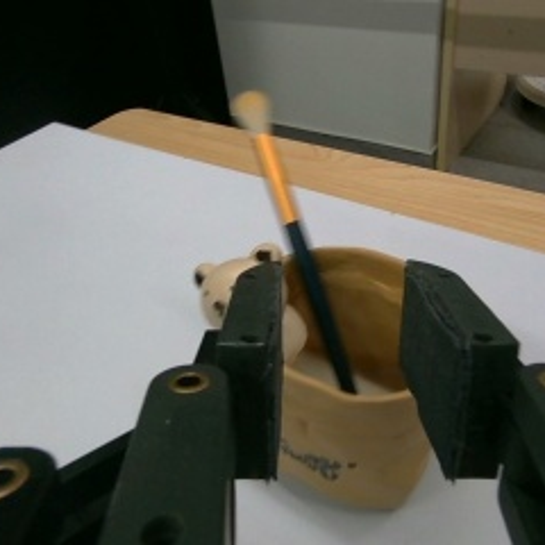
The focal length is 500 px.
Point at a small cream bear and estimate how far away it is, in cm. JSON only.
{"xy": [216, 278], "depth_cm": 15.1}
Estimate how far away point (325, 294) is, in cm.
18.6
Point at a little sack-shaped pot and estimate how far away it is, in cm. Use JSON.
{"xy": [353, 437], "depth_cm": 15.3}
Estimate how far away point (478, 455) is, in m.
0.079
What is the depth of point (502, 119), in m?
1.727
